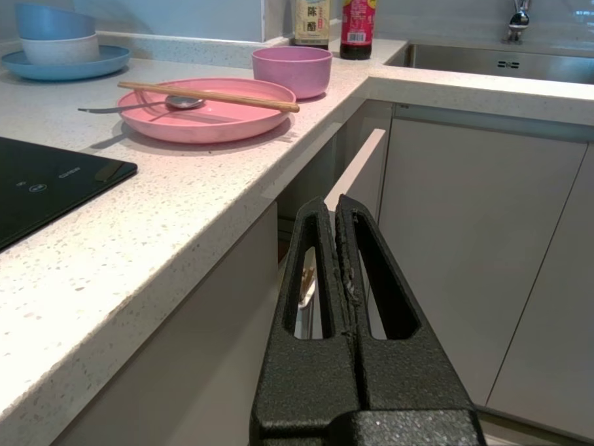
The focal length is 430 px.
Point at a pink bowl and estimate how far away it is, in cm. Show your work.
Pixel: (293, 67)
Edges: (254, 73), (330, 73)
Size in pixels = 330 - 254 = 76 px
Physical size ~ 10.3 cm
Depth = focal length * physical size / size in pixels = 430 * 10.3 / 76 = 58.3 cm
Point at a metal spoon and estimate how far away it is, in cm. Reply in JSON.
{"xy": [177, 101], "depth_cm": 51.2}
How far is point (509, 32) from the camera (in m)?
1.06
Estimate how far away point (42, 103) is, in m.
0.54
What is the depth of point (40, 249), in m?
0.27
